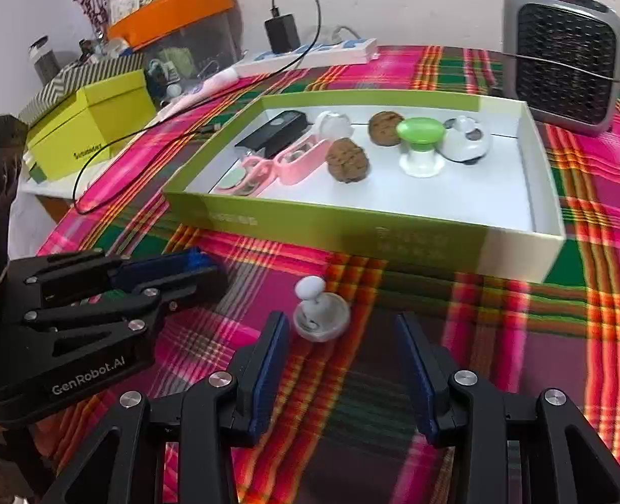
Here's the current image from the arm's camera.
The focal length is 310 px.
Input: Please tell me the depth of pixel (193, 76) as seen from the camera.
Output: 0.532 m
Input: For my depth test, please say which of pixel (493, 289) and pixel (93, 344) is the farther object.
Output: Pixel (493, 289)
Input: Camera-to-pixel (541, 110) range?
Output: 0.196 m
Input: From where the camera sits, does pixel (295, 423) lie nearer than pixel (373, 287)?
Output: Yep
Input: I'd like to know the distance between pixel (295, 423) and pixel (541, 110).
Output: 0.298 m
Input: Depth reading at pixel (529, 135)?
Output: 0.163 m
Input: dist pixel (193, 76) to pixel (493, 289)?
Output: 0.642 m
